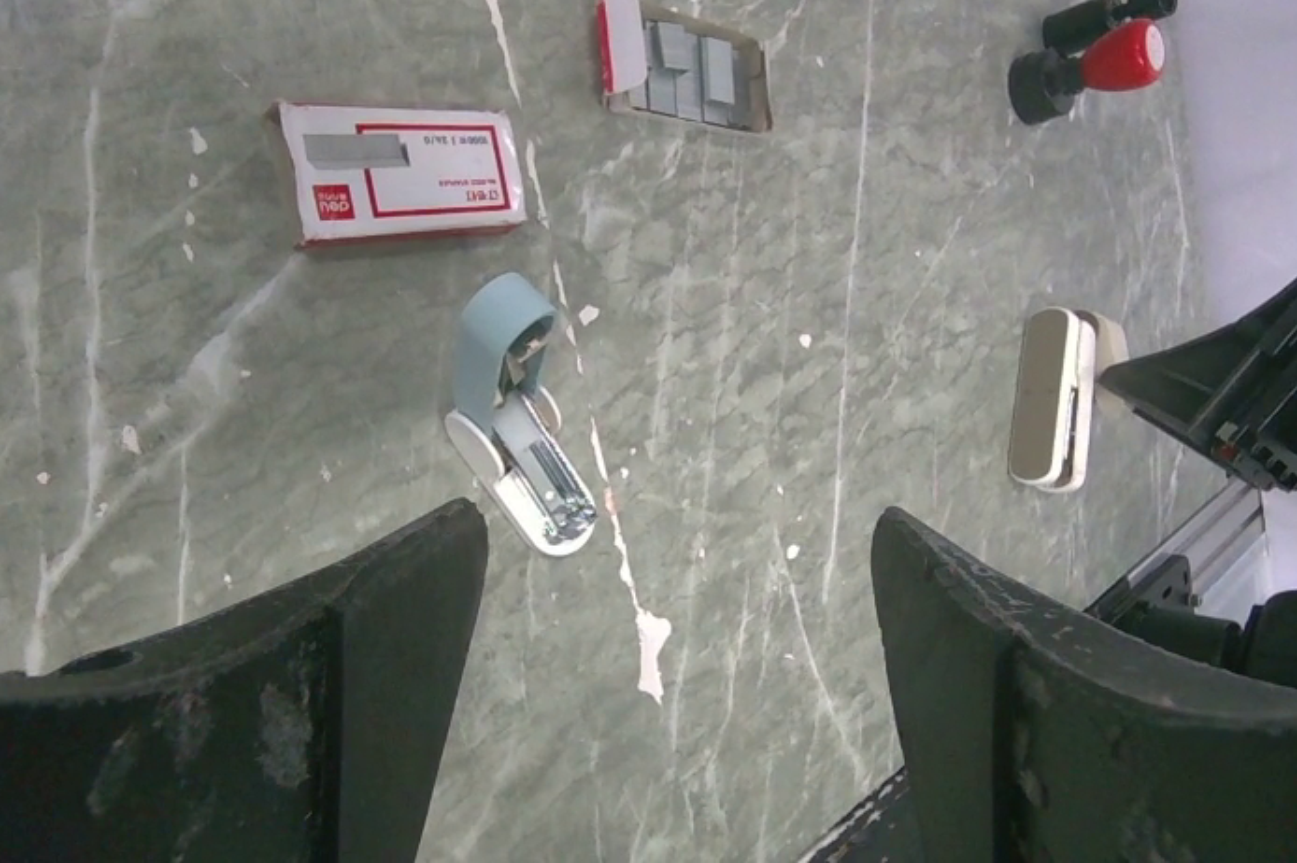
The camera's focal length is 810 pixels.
Question: What's the small red-and-white cardboard box @ column 404, row 172's width, in inches?
Answer: Looks like 1.5 inches.

Question: What is the distance between the camera and the small red-and-white cardboard box @ column 404, row 172, in inches?
Answer: Close to 9.4 inches.

Question: Can u tell how long the small red-and-white cardboard box @ column 404, row 172 is
Use inches.
Answer: It measures roughly 2.6 inches.

Question: Compute the depth of the stapler @ column 503, row 423 in camera coordinates. Use inches.
Answer: Depth: 9.9 inches.

